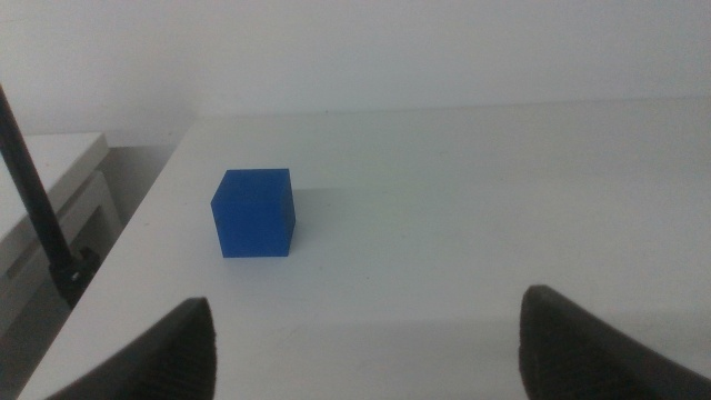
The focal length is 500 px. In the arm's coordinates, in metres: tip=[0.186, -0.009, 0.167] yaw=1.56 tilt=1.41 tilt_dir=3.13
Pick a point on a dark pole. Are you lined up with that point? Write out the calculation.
Dark pole: pixel (39, 222)
Going straight down, the gripper lands: below the image
Gap right in the image ≈ -0.260 m
Gap up in the image ≈ 0.258 m
Image right, in the arm's axes = (cos(yaw), sin(yaw)) = (cos(1.56), sin(1.56)) = (0.011, 1.000)
Image up, in the arm's axes = (-sin(yaw), cos(yaw)) = (-1.000, 0.011)
Move = gap right × image right + gap up × image up = -0.260 × (0.011, 1.000) + 0.258 × (-1.000, 0.011) = (-0.261, -0.257) m
New position = tip + move = (0.186, -0.009) + (-0.261, -0.257) = (-0.075, -0.266) m
Length of the move = √((-0.261)² + (-0.257)²) = 0.366 m
Lined up (within 0.02 m)? 0.366 ≥ 0.02, so no
